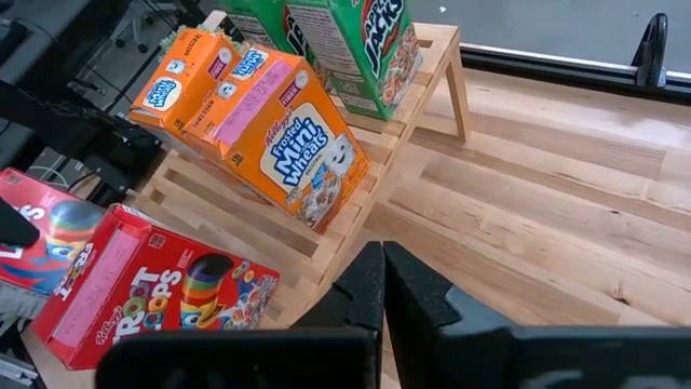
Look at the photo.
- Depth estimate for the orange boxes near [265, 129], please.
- Around 19.1 cm.
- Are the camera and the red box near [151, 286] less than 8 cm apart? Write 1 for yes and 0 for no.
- 0
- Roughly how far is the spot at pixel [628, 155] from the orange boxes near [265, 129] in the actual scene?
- Around 39.6 cm.
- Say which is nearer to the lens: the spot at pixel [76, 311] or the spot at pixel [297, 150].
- The spot at pixel [76, 311].
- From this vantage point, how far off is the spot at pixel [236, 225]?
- Around 31.7 cm.
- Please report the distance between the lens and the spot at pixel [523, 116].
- Around 44.2 cm.
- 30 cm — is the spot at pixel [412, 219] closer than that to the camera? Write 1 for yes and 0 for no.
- 0
